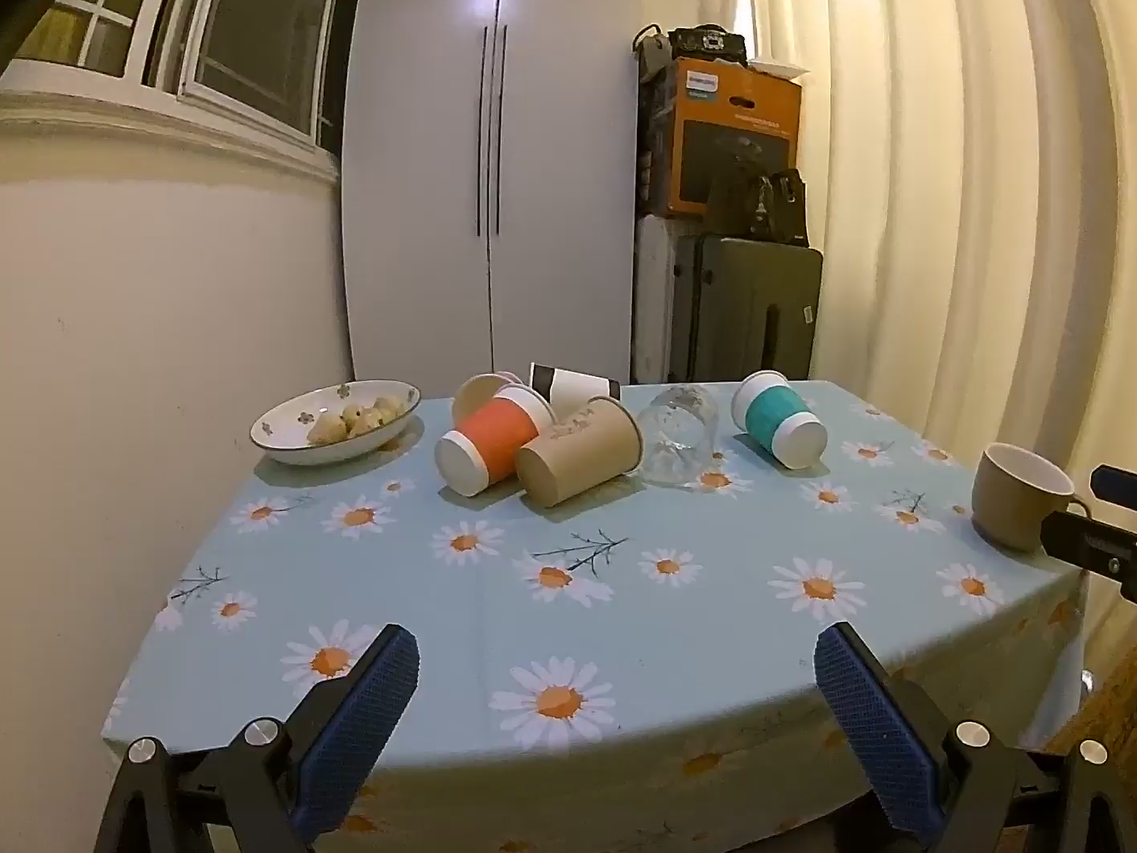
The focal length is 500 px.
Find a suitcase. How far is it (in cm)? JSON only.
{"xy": [745, 300], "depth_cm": 126.5}
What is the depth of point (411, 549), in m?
0.333
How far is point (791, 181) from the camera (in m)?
1.169
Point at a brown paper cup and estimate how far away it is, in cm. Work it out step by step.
Location: (597, 445)
Endpoints: (521, 480), (635, 422)
Size in the image = sqrt((635 - 521)^2 + (480 - 422)^2) = 128 px
Actual size: about 10.3 cm
Distance from the camera = focal length * actual size / size in the image = 500 * 10.3 / 128 = 40.2 cm
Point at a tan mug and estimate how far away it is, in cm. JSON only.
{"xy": [1018, 488], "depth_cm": 31.2}
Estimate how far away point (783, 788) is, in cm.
29.6
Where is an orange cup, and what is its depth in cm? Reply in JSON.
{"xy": [472, 456], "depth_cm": 37.1}
